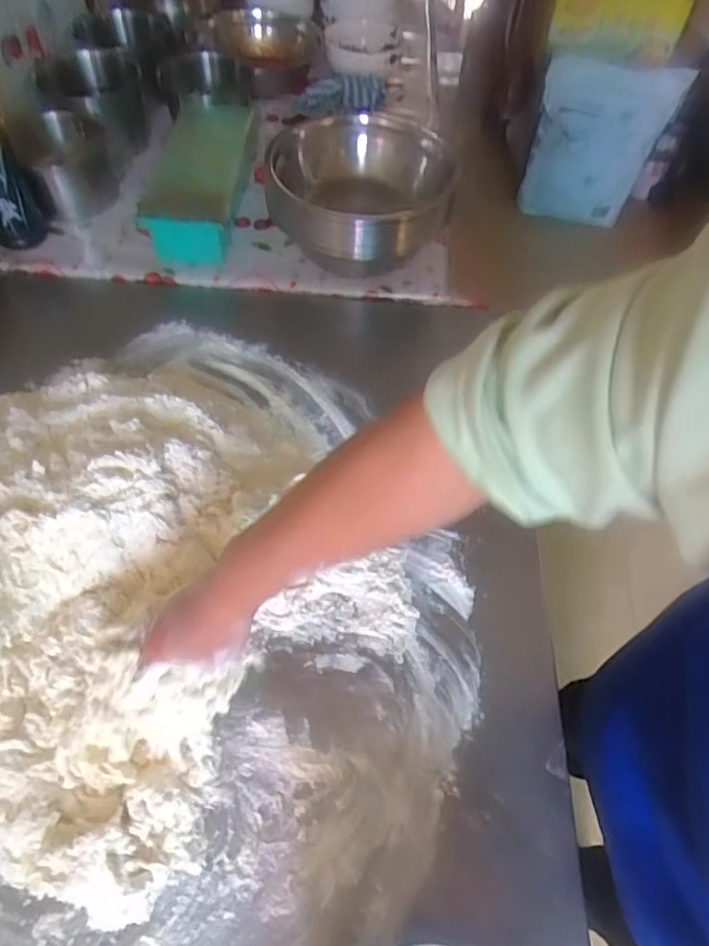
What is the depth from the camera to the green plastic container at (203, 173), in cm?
85.3
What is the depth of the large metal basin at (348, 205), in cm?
80.1
